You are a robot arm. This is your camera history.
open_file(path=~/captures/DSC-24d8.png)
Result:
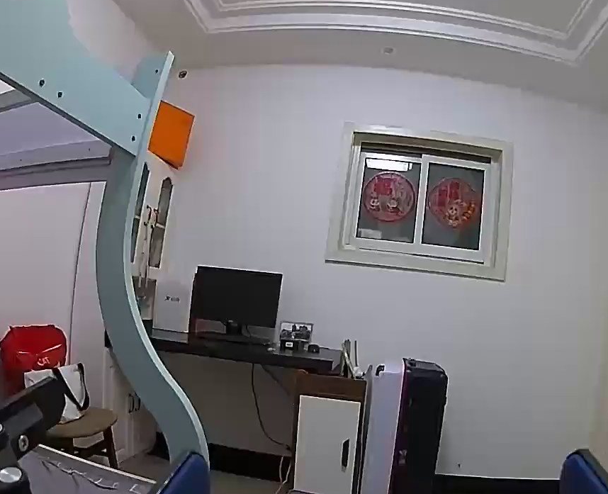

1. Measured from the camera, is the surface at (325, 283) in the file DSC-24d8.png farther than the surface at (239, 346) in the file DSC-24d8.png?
yes
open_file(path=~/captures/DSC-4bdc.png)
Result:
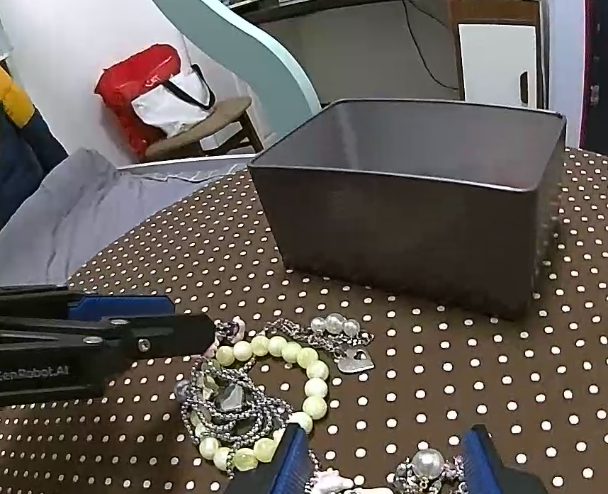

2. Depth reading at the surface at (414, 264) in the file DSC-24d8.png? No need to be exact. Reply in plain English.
It's 8 feet away.
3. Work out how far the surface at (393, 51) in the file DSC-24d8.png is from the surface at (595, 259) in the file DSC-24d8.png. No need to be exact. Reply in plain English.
They're about 6 feet apart.
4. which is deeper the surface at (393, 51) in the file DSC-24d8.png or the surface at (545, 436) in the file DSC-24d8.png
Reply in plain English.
That's the surface at (393, 51) in the file DSC-24d8.png.
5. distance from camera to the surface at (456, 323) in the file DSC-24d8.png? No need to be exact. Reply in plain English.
It's about 7 feet away.
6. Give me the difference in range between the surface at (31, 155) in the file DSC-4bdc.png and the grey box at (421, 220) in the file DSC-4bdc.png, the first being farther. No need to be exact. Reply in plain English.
Around 3 feet, I think.
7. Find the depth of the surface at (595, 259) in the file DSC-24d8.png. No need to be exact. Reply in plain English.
7 feet.
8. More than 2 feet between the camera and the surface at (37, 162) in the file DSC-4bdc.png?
yes
